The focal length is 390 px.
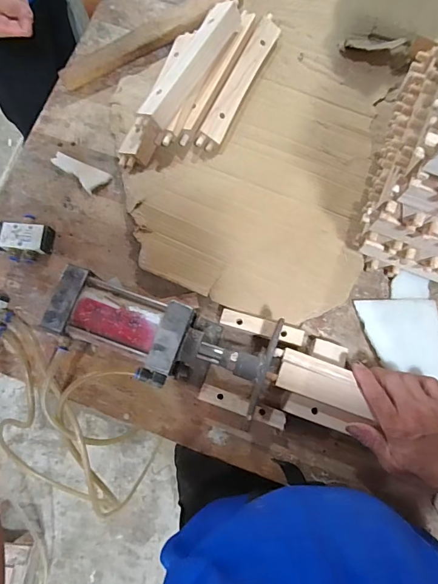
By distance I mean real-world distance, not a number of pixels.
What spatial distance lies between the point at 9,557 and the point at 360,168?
1.45m

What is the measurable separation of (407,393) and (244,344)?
0.23 metres

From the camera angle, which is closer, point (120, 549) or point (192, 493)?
point (192, 493)

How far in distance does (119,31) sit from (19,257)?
1.532 ft

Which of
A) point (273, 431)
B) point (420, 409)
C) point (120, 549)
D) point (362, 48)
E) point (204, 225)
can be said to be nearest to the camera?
point (420, 409)

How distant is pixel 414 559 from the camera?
1.036ft

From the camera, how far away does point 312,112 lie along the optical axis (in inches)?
26.74

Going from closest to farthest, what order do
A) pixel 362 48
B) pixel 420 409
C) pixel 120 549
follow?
pixel 420 409 < pixel 362 48 < pixel 120 549

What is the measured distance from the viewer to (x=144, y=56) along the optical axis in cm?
70.1

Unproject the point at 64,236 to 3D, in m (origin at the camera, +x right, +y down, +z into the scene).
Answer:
(-0.253, -0.091, 0.632)

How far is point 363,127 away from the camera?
0.67m

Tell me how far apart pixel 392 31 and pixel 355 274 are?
485 millimetres

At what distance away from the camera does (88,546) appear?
127.7 centimetres

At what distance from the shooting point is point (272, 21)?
694 millimetres

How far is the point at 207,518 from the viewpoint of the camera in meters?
0.52

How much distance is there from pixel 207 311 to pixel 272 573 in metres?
0.36

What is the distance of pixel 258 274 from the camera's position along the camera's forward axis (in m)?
0.60

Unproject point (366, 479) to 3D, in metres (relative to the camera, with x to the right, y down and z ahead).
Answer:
(0.206, 0.263, 0.542)

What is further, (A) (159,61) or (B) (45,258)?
(A) (159,61)

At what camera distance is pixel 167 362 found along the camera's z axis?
48.7 centimetres

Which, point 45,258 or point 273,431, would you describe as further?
point 45,258

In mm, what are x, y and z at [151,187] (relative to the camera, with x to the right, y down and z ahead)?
(-110, -171, 632)

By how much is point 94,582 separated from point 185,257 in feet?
4.07
